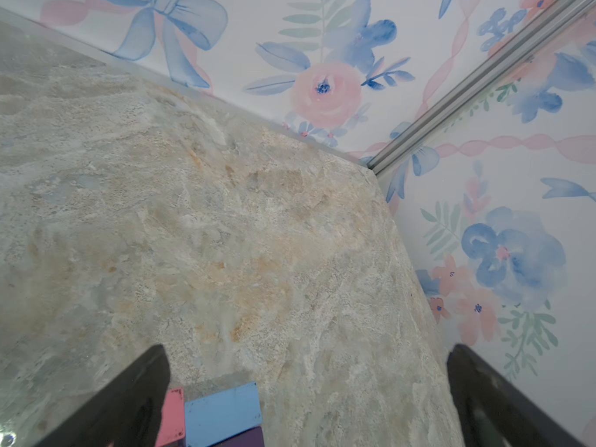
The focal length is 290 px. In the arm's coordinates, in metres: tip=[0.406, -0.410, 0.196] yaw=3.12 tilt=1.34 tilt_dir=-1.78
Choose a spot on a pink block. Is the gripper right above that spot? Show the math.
Pink block: pixel (172, 428)
Going straight down, the gripper lands at: (137, 436)
Gap right in the picture: about 0.017 m
Gap up in the picture: about 0.004 m
Picture right, in the arm's axes = (cos(yaw), sin(yaw)) = (cos(3.12), sin(3.12)) = (-1.000, 0.022)
Picture up, in the arm's axes = (-sin(yaw), cos(yaw)) = (-0.022, -1.000)
Move = gap right * picture right + gap up * picture up = 0.017 * (-1.000, 0.022) + 0.004 * (-0.022, -1.000) = (-0.017, -0.004) m
Goal = tip + move = (0.406, -0.410) + (-0.017, -0.004) = (0.389, -0.414) m
Length of the move = sqrt((-0.017)^2 + (-0.004)^2) = 0.017 m
Lined up (within 0.02 m)? 0.017 < 0.02, so yes
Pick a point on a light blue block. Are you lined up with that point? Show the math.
Light blue block: pixel (222, 415)
Going straight down, the gripper lands at: (137, 436)
Gap right in the picture: about 0.051 m
Gap up in the picture: about 0.015 m
Picture right, in the arm's axes = (cos(yaw), sin(yaw)) = (cos(3.12), sin(3.12)) = (-1.000, 0.022)
Picture up, in the arm's axes = (-sin(yaw), cos(yaw)) = (-0.022, -1.000)
Move = gap right * picture right + gap up * picture up = 0.051 * (-1.000, 0.022) + 0.015 * (-0.022, -1.000) = (-0.051, -0.014) m
Goal = tip + move = (0.406, -0.410) + (-0.051, -0.014) = (0.355, -0.424) m
Length of the move = sqrt((-0.051)^2 + (-0.014)^2) = 0.053 m
Lined up (within 0.02 m)? 0.053 >= 0.02, so no
